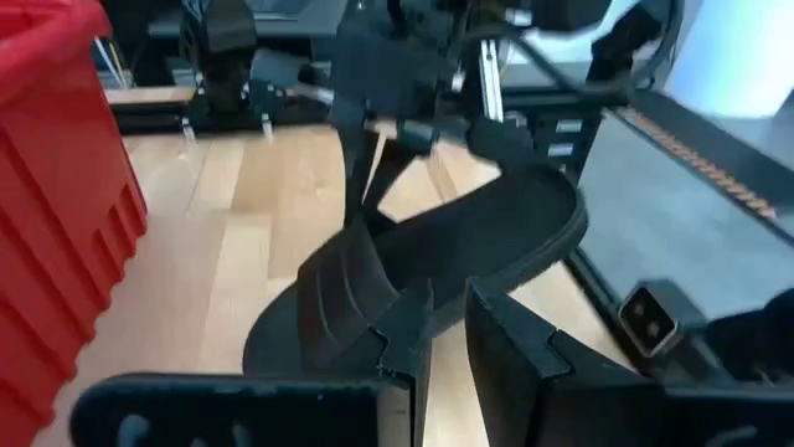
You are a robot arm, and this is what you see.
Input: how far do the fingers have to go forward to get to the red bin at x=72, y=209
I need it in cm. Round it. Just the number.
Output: 18
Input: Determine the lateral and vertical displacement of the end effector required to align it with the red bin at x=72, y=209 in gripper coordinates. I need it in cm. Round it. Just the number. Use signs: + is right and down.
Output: (-25, 3)
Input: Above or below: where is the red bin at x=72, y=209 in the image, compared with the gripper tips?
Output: above
